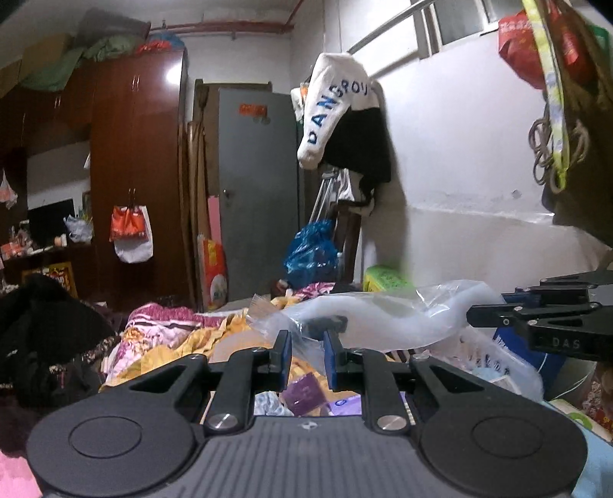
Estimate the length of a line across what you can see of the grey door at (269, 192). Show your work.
True span ≈ 74.0 cm
Edges: (220, 194), (299, 192)
Span in the image = sqrt((299 - 220)^2 + (194 - 192)^2) = 79 px
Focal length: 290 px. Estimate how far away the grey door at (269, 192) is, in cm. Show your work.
Depth = focal length * true span / span in the image = 290 * 74.0 / 79 = 271.6 cm
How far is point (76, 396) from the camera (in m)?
0.611
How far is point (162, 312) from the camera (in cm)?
109.3
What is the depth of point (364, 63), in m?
1.301
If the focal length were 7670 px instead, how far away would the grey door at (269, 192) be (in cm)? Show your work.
Depth = focal length * true span / span in the image = 7670 * 74.0 / 79 = 7184.6 cm
